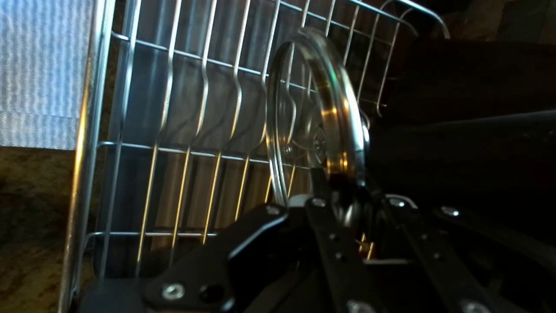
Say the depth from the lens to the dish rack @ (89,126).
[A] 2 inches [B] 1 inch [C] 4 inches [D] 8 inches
D
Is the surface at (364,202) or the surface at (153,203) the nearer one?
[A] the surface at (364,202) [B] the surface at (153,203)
A
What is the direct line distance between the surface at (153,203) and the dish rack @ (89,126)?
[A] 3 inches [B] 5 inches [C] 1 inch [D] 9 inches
B
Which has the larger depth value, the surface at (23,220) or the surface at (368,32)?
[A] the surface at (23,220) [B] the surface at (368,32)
B
